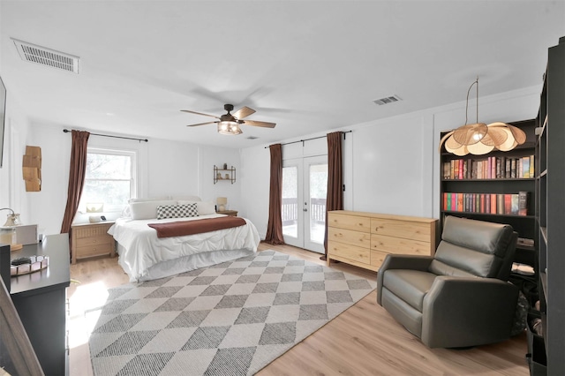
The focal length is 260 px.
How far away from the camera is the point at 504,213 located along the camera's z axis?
112 inches

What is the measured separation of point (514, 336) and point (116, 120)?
556cm

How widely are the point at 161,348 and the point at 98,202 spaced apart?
395 centimetres

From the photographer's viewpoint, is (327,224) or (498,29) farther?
(327,224)

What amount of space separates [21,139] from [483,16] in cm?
520

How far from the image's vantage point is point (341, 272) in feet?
12.9

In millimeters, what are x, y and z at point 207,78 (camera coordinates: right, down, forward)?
(-737, -1077, 2527)

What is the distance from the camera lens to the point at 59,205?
4512 mm

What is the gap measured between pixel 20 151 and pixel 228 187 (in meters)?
3.95

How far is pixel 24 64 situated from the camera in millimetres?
2236

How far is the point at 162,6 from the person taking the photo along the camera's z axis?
1546mm

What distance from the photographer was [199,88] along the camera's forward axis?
275cm

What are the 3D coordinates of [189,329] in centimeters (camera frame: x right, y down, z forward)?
(-87, 132, 238)

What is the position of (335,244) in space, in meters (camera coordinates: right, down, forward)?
(0.86, 0.93, 4.18)

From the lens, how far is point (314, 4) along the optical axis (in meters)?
1.54

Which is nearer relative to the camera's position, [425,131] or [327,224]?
[425,131]

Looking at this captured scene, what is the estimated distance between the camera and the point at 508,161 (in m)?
2.84

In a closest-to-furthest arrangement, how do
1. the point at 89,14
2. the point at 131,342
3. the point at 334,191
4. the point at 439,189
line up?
the point at 89,14, the point at 131,342, the point at 439,189, the point at 334,191

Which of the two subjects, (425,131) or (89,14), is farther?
(425,131)

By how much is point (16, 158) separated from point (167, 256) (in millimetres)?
2239

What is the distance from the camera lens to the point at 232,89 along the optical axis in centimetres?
278

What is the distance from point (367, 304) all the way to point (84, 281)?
375cm

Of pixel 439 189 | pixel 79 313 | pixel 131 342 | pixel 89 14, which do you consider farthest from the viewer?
pixel 439 189
